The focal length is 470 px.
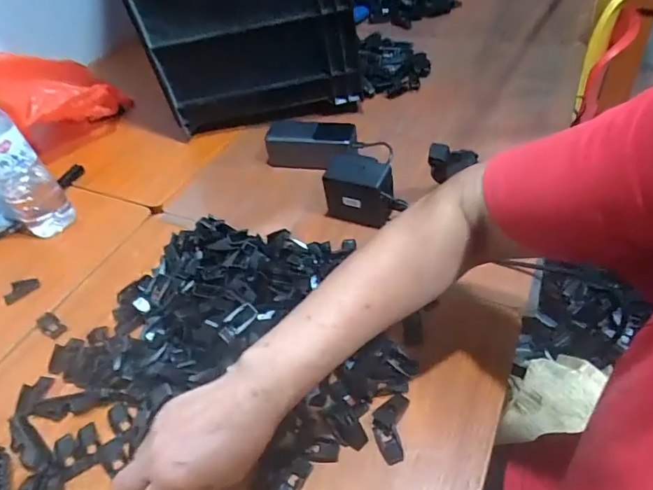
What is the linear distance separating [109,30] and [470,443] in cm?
125.2

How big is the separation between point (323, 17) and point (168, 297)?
48.2cm

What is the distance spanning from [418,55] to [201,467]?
0.89 meters

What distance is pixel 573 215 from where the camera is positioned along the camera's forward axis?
0.965 ft

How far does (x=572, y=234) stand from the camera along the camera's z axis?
0.30m

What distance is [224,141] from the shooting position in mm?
791

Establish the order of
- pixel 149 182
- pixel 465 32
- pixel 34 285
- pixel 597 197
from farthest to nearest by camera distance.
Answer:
pixel 465 32 → pixel 149 182 → pixel 34 285 → pixel 597 197

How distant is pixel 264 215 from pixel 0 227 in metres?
0.36

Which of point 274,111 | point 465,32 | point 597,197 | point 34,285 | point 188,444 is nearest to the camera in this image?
point 597,197

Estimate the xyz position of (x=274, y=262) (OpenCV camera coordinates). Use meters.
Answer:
(-0.057, 0.019, 0.531)

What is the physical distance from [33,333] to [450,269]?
0.47m

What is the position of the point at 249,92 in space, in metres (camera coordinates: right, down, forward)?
(-0.124, -0.245, 0.768)

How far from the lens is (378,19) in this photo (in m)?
1.15

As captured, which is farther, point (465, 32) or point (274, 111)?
point (465, 32)

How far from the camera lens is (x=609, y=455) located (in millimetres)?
291

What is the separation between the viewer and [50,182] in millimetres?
673

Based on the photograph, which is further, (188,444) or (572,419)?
(572,419)

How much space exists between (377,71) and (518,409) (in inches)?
24.85

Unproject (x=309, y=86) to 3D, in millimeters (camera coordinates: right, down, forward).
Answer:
(-27, -264, 790)

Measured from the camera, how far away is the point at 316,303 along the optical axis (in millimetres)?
373

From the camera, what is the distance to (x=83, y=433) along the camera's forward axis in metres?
0.45

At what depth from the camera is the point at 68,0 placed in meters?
1.12

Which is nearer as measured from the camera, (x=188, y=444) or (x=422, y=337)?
(x=188, y=444)
